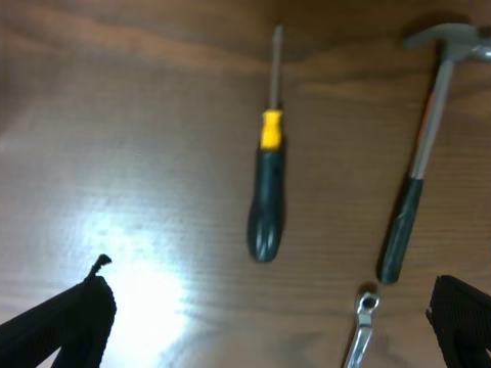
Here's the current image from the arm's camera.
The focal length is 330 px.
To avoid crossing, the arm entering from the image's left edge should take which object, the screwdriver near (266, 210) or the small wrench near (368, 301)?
the screwdriver
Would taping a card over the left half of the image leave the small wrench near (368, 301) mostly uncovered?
yes
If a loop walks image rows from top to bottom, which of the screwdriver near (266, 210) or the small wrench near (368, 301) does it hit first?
the screwdriver
